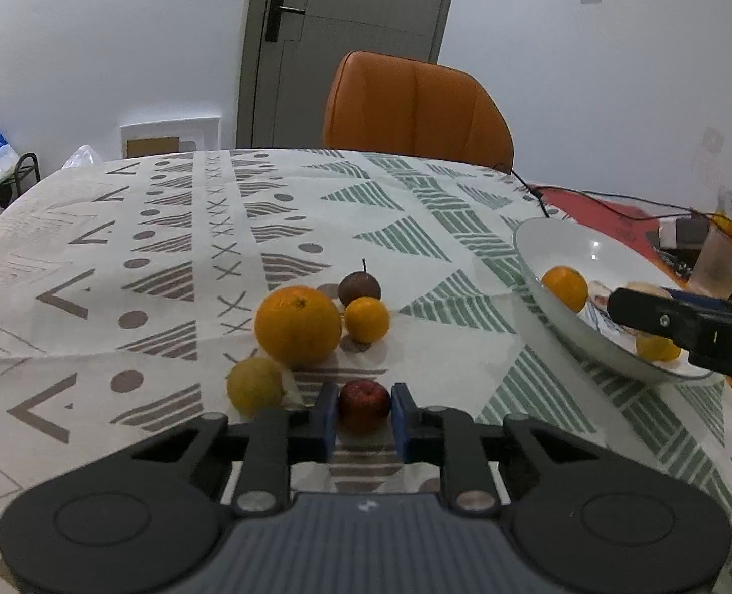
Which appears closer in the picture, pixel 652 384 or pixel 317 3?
pixel 652 384

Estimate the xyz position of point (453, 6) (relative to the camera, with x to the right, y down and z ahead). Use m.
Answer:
(0.401, -1.338, 1.309)

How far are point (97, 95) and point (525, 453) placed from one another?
5.915 feet

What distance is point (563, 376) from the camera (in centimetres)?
20.9

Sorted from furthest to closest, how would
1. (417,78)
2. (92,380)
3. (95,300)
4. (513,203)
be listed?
(417,78), (513,203), (95,300), (92,380)

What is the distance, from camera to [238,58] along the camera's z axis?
1.265 metres

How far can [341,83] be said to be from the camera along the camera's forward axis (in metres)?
0.628

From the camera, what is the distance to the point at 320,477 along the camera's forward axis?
14.0cm

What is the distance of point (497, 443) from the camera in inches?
3.61

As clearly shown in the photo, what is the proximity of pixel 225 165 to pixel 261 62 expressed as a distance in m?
1.266

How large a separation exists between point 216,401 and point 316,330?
59mm

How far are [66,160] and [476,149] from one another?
1.678m

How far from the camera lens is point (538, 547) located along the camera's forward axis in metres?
0.044

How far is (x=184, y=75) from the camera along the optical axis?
1228 millimetres

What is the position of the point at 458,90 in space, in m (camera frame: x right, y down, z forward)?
(0.216, -0.484, 0.764)

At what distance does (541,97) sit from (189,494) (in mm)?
1319

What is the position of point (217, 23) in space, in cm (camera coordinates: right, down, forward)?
(-60.2, -111.6, 113.6)

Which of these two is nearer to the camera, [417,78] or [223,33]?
[417,78]

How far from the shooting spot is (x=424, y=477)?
147mm

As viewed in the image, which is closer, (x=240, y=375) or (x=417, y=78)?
(x=240, y=375)

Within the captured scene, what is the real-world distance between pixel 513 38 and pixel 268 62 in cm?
98.1

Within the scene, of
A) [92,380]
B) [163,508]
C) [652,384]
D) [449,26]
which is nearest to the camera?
[163,508]

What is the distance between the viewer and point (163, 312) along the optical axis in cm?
19.9
